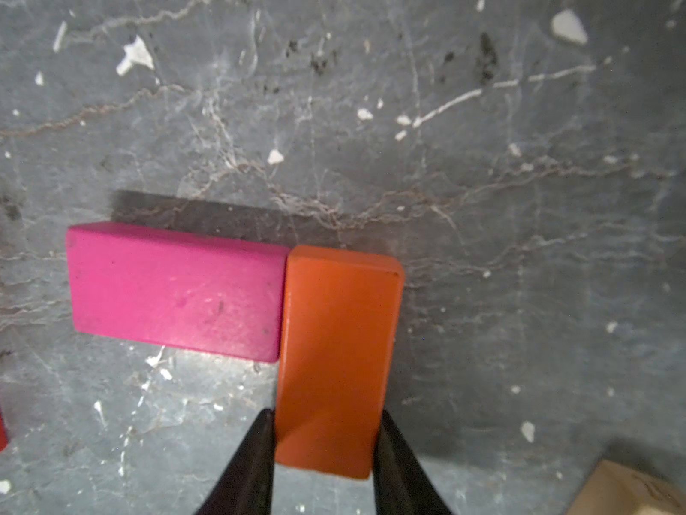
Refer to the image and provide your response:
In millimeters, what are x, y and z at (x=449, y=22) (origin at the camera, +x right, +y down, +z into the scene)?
(27, -55, 75)

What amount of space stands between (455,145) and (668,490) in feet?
0.385

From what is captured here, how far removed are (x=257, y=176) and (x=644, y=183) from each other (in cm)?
10.6

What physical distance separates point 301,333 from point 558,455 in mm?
96

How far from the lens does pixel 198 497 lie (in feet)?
0.357

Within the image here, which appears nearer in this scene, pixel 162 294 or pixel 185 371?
pixel 162 294

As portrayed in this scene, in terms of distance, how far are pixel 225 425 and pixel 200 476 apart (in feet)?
0.083

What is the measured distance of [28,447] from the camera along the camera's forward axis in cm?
10.8

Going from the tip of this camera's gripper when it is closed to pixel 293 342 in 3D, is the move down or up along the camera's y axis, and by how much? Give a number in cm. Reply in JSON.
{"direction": "up", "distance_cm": 3.0}

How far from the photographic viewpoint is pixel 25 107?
8.1cm

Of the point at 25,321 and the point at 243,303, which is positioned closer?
the point at 243,303

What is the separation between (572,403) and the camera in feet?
0.316

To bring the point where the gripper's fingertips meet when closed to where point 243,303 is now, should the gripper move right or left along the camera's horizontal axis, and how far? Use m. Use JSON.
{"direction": "left", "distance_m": 0.022}

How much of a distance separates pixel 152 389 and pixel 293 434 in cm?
5.7

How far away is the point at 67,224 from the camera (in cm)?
8.9

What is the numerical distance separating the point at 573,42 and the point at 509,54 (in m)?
0.015

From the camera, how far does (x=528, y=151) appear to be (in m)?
0.081

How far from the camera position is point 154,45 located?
7.7cm

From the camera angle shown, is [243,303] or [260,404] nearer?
[243,303]

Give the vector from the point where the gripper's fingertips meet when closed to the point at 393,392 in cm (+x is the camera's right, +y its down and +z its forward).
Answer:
(2.1, -0.9, 0.1)

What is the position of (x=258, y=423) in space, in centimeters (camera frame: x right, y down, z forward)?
(-2.5, 4.6, 8.3)

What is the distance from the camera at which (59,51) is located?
0.078 metres

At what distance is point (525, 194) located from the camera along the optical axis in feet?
0.274

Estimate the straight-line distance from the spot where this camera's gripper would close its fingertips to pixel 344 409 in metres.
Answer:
0.019

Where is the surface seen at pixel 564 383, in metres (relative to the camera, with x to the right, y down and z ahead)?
(0.070, 0.037, 0.095)
